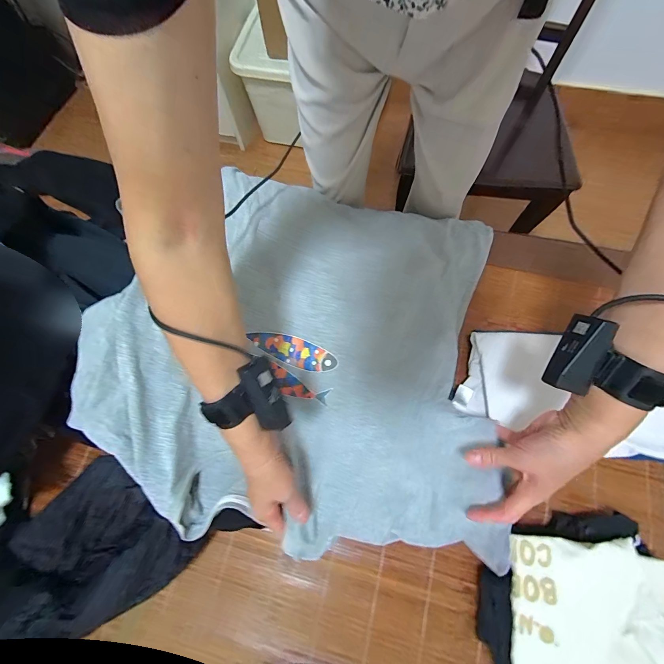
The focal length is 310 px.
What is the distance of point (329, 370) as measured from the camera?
471 millimetres

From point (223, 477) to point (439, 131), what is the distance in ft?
2.116

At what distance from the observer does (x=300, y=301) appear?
0.482 metres

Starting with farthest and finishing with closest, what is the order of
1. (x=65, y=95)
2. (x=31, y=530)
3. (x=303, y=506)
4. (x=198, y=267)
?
(x=65, y=95)
(x=31, y=530)
(x=303, y=506)
(x=198, y=267)

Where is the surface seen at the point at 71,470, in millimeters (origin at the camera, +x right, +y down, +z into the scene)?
(-419, 222, 499)

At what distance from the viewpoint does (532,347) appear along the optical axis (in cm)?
46.6

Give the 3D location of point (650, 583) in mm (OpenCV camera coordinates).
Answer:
(375, 296, 365)

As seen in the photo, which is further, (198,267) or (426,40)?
(426,40)

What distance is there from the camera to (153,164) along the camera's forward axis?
0.681 ft

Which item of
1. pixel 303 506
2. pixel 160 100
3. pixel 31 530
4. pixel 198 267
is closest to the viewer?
pixel 160 100

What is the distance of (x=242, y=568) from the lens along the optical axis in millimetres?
447

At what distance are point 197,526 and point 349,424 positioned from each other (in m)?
0.236

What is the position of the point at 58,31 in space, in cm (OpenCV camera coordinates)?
(-127.2, -139.7, 144.3)

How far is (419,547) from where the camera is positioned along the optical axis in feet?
1.462

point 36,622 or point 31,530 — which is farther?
point 31,530

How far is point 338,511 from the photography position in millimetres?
421

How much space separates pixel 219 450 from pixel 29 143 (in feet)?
6.093

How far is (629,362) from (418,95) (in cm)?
49.8

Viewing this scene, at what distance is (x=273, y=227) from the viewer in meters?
0.508

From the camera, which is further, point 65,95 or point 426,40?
point 65,95

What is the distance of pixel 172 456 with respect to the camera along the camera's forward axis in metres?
0.390

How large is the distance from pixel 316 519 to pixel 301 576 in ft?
0.317

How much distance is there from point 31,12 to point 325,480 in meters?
2.252
